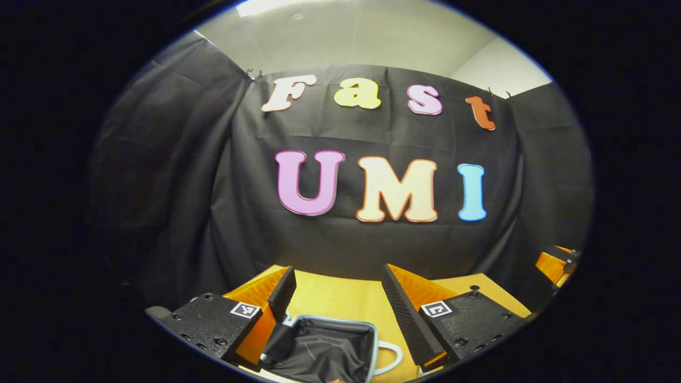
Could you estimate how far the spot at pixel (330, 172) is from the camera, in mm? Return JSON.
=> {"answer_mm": 700}
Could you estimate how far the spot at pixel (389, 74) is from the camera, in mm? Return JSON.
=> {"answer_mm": 695}
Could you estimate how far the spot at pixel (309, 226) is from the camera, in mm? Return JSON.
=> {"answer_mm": 716}
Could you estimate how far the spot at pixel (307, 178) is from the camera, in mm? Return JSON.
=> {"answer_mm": 726}
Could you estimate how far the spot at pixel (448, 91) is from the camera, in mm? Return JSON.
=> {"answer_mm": 639}
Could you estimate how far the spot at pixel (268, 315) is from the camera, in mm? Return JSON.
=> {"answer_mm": 68}
